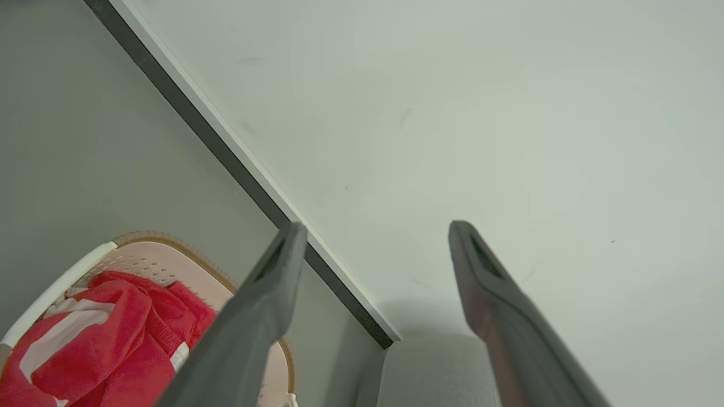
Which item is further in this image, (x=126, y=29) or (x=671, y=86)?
(x=126, y=29)

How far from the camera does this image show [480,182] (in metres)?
0.640

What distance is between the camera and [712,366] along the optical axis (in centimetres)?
78.1

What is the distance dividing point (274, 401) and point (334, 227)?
37.5 cm

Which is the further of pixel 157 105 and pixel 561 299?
pixel 561 299

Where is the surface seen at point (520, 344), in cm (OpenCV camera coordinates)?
(3.0, 2.7, 6.6)

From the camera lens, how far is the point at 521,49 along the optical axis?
0.510m

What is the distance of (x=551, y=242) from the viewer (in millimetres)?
681

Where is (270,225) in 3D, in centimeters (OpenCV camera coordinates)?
(-19.8, 4.7, 77.4)

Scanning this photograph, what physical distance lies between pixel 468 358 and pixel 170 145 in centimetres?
67.8

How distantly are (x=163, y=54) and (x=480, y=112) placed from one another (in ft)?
1.807

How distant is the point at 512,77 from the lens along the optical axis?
1.750 ft

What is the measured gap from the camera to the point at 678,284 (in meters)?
0.677

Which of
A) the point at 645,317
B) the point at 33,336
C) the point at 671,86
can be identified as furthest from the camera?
the point at 645,317

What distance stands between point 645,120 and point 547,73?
0.576 feet

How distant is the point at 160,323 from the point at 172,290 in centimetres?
4.9

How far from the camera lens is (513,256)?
717 millimetres

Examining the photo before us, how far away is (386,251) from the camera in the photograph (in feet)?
2.541

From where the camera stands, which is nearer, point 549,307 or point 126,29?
point 126,29

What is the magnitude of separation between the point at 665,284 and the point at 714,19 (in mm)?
501

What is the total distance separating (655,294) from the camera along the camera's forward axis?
69.9cm

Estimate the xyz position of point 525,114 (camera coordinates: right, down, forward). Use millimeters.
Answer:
(264, -143, 560)

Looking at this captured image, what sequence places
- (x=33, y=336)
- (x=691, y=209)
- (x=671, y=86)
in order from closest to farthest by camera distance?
(x=33, y=336) → (x=671, y=86) → (x=691, y=209)
